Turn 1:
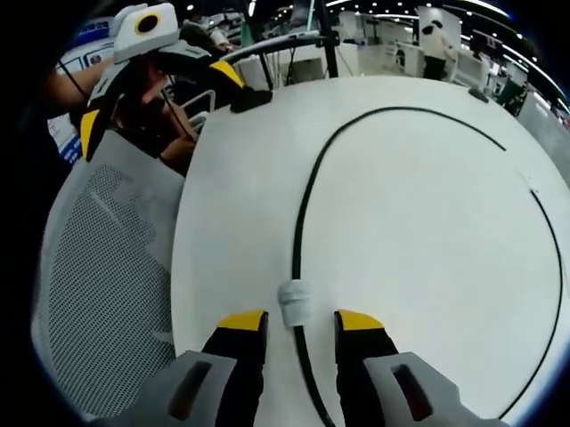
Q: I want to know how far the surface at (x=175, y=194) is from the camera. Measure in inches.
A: approx. 9.6in
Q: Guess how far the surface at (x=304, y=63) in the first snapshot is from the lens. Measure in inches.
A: approx. 54.1in
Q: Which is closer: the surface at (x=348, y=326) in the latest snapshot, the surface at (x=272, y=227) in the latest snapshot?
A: the surface at (x=348, y=326) in the latest snapshot
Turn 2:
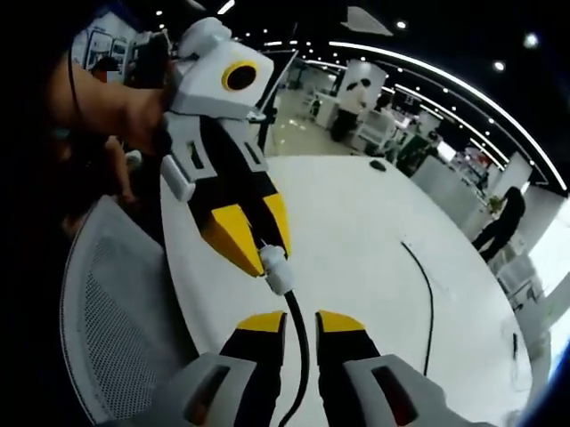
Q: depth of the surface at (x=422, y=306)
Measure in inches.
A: approx. 14.0in
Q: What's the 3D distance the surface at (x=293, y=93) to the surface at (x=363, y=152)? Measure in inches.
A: approx. 125.7in
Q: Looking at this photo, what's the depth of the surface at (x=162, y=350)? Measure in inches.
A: approx. 6.9in
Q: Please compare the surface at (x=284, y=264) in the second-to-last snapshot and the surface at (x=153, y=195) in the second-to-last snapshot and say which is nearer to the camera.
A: the surface at (x=284, y=264) in the second-to-last snapshot
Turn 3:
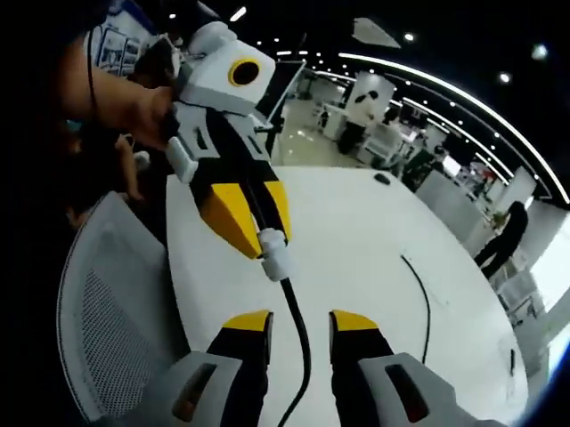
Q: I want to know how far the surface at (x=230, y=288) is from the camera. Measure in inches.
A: approx. 11.7in
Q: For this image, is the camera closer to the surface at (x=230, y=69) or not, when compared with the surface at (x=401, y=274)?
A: yep
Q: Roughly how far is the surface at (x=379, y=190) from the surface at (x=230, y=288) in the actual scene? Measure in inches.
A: approx. 30.2in
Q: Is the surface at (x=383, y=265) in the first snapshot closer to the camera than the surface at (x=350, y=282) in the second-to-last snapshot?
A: yep
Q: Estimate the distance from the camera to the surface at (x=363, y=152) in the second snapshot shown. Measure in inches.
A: approx. 125.9in
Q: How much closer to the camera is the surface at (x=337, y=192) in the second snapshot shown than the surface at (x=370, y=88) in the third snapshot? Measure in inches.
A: 141.4in
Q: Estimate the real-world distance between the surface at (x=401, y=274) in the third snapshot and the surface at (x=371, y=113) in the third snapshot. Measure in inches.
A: approx. 134.1in
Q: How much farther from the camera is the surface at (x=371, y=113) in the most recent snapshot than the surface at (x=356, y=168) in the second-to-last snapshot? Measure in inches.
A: 80.1in
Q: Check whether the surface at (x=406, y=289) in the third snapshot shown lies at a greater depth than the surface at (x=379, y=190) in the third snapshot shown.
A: nope
